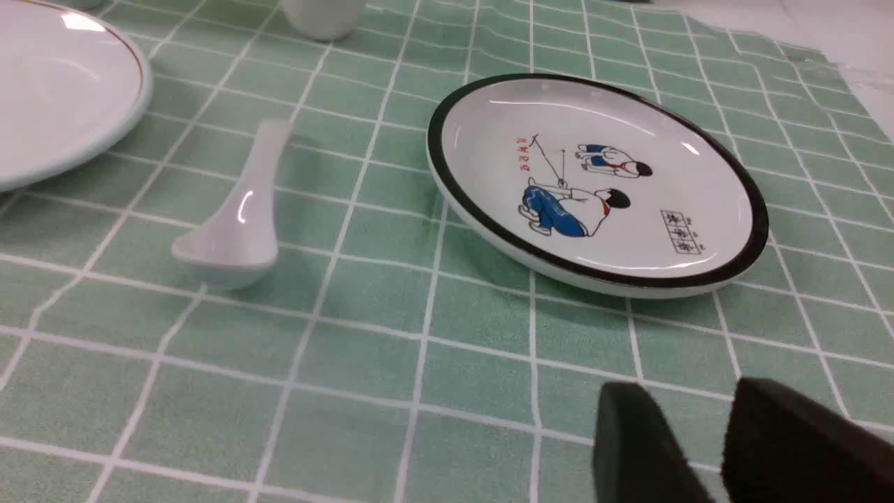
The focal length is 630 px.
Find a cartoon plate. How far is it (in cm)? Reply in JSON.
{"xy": [594, 181], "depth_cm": 37.8}
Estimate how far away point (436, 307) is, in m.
0.290
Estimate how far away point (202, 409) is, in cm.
23.2
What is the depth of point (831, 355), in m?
0.318
